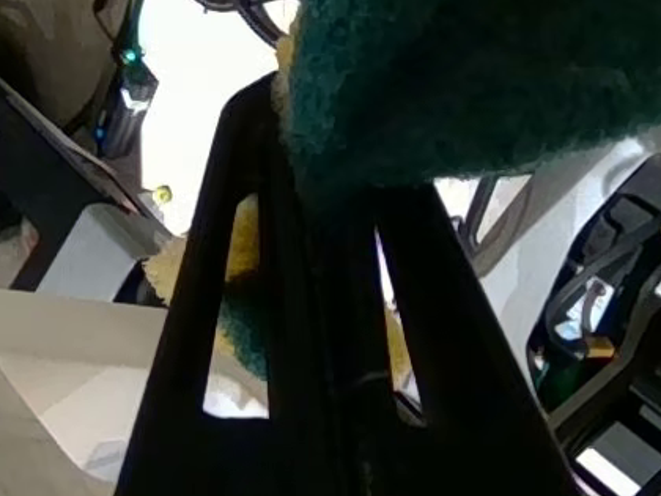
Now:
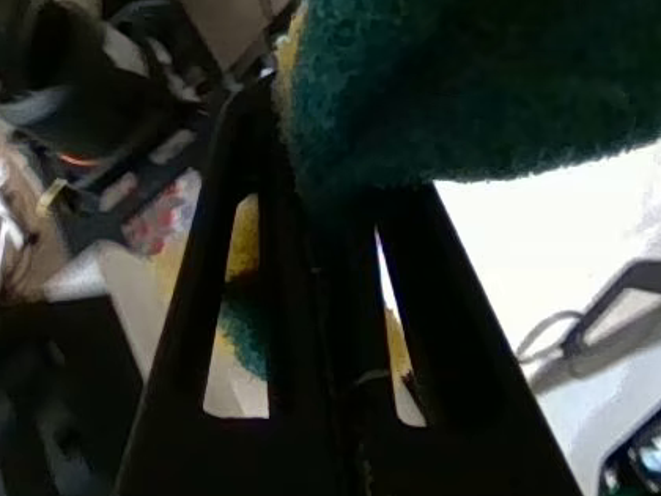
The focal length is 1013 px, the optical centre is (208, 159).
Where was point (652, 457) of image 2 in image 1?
[568, 328]
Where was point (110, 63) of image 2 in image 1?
out of view
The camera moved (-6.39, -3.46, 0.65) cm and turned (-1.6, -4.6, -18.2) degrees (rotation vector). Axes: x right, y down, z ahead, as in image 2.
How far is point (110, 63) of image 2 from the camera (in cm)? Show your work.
Same point in image 1: out of view, so can't triangulate
Estimated depth: about 61.6 cm
